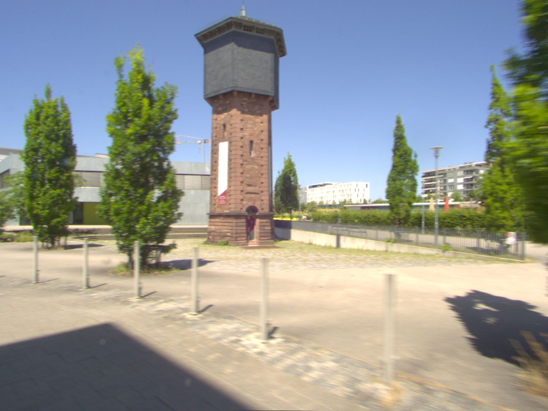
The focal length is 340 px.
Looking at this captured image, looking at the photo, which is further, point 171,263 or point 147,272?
point 171,263

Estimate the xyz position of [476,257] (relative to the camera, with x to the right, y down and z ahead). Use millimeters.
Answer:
(7693, 1895, 12692)

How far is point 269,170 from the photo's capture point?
29547mm

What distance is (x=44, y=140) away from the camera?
14.3 m

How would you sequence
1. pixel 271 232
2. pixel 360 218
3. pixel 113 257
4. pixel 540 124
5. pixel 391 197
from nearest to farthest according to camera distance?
pixel 540 124
pixel 113 257
pixel 391 197
pixel 271 232
pixel 360 218

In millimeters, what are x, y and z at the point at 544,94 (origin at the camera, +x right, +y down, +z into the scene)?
(2384, -941, 2975)

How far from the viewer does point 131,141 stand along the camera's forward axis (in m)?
8.58

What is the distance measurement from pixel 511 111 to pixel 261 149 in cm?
2593

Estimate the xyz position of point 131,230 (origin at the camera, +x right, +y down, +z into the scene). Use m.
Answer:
(-3.57, 0.60, 8.41)

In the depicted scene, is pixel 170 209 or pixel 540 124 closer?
pixel 540 124

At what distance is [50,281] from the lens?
735cm

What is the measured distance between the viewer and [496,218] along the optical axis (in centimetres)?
1265

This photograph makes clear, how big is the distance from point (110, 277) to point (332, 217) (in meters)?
53.7

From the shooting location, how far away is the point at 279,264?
34.8 ft

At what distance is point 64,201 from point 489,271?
16478 mm

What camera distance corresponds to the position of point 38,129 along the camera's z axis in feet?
46.9

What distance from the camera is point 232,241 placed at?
2721 cm

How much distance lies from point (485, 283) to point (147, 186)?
8620 mm

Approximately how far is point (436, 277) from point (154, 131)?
7898 millimetres

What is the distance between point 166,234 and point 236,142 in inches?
774

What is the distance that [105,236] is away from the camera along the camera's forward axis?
34.2 m

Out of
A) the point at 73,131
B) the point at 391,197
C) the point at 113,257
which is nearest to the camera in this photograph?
the point at 113,257

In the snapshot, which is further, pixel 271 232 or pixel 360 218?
pixel 360 218
